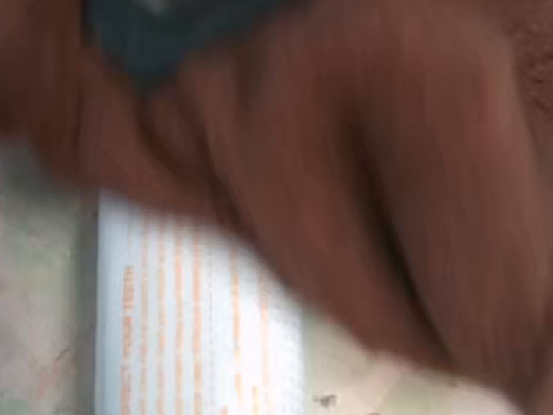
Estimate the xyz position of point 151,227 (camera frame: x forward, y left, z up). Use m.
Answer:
(0.085, 0.021, -0.003)

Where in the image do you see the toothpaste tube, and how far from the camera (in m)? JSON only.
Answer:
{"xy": [201, 413], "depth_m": 0.076}

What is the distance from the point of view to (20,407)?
3.77 inches

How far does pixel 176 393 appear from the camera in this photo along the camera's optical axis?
77 millimetres

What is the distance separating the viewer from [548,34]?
0.367 ft

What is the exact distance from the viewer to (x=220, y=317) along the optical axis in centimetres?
8.1

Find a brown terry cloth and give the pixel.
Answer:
(412, 202)

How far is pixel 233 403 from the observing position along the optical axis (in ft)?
0.255

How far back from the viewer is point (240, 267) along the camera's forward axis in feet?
0.277

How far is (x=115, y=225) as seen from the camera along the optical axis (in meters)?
0.088

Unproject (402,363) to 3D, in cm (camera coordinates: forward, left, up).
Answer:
(10.6, -2.4, -2.9)

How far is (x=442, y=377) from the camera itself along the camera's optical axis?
0.106 meters
